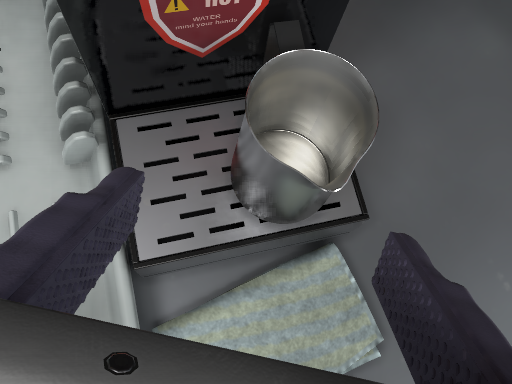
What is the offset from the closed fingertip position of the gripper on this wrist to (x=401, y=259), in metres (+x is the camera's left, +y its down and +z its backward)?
(-0.050, 0.010, 0.019)

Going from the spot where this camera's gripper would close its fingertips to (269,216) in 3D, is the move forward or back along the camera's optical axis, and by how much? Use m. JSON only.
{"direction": "forward", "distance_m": 0.121}

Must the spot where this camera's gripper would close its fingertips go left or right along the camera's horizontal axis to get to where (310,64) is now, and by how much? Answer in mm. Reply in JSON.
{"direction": "right", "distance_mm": 27}

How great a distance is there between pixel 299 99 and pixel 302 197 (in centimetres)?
7.0

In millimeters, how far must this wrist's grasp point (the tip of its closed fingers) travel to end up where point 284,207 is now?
98

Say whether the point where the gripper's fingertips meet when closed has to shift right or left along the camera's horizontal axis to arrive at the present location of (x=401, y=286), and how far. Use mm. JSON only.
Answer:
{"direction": "right", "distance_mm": 47}

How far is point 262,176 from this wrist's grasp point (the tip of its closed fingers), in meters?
0.074

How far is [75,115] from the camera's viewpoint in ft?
1.059

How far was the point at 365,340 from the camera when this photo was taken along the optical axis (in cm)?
34.8

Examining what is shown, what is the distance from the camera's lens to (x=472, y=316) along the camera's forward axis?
129 mm

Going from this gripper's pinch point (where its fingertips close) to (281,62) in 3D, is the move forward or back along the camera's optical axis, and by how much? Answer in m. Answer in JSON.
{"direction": "forward", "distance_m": 0.061}

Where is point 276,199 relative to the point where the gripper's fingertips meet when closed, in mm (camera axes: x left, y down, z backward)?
(-10, -10, -88)

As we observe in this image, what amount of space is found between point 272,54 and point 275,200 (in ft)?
0.302

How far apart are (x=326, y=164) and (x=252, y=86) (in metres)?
0.117

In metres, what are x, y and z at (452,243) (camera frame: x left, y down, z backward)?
(-0.164, 0.043, -0.388)

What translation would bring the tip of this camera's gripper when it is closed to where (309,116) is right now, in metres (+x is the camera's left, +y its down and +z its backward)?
(-0.033, -0.065, -0.126)

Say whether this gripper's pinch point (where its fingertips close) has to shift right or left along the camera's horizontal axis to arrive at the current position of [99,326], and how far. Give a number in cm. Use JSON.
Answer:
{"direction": "left", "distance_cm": 2.6}

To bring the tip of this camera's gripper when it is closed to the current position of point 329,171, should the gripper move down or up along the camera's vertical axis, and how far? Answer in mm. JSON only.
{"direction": "up", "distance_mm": 29}

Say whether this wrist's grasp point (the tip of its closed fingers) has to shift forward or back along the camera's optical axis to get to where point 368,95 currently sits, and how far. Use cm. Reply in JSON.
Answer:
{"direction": "forward", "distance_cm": 5.8}

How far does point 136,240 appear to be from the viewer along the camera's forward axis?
308 mm
